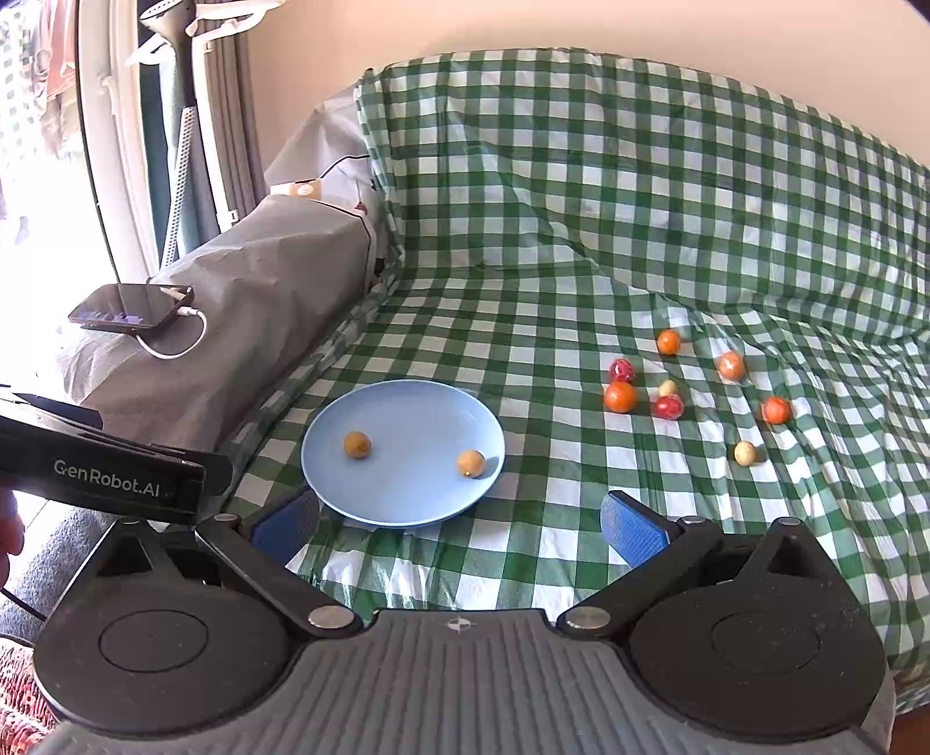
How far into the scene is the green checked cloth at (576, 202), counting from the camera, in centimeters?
About 66.4 cm.

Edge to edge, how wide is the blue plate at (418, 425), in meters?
About 0.198 m.

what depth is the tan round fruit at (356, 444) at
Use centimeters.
About 41.8 cm.

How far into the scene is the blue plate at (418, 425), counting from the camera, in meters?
About 0.461 m.

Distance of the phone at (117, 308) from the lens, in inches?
About 13.5 in.

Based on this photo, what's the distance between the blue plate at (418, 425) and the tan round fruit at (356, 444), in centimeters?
About 7.4 cm.

